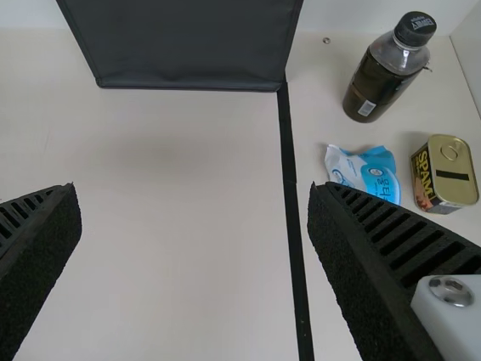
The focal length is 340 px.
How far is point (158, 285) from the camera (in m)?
0.410
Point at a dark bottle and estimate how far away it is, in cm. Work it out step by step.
Location: (383, 73)
Edges: (345, 112), (433, 19)
Apparent size = √((433 − 345)² + (112 − 19)²) = 128 px
True size ≈ 16.6 cm
Distance = focal length × true size / apparent size = 340 × 16.6 / 128 = 44.1 cm
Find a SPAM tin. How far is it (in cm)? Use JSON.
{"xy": [444, 174], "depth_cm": 42.8}
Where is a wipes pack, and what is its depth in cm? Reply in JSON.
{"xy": [366, 172], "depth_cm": 41.1}
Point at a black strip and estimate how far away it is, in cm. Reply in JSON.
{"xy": [291, 198], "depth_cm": 46.1}
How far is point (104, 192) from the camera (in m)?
0.460
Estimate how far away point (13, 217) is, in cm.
8.9
